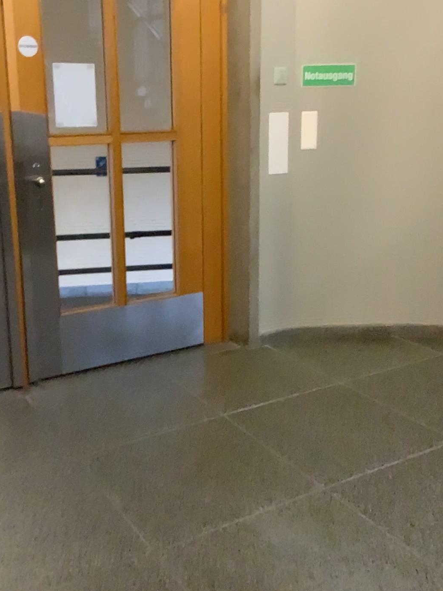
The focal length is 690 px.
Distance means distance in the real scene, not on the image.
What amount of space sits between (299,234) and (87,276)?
1227 millimetres

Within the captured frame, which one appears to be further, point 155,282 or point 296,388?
point 155,282

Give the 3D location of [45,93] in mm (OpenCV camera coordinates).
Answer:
(-823, -946, 3129)

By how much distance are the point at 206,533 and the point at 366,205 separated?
2.26 metres

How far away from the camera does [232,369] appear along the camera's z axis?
364 cm

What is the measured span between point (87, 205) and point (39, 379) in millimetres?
910

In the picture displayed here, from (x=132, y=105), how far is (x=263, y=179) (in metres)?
0.82

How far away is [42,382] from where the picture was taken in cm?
345

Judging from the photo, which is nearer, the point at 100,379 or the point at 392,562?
the point at 392,562

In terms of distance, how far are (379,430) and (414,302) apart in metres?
1.32

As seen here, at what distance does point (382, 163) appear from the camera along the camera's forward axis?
3856mm

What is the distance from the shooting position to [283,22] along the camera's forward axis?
3573mm

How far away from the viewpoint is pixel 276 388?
338 cm

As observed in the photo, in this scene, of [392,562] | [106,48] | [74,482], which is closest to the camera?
[392,562]

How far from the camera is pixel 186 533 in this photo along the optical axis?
2.27 meters

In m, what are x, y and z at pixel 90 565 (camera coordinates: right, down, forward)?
(-0.40, 0.81, 2.11)

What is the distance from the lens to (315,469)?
267 cm

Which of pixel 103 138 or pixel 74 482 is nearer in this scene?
pixel 74 482

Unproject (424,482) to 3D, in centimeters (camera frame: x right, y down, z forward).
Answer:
(74, 68, 260)

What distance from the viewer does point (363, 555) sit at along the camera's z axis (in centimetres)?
218

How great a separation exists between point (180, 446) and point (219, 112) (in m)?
1.77

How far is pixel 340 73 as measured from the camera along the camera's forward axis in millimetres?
3695

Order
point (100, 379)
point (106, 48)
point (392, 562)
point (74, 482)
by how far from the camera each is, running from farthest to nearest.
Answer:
point (100, 379)
point (106, 48)
point (74, 482)
point (392, 562)
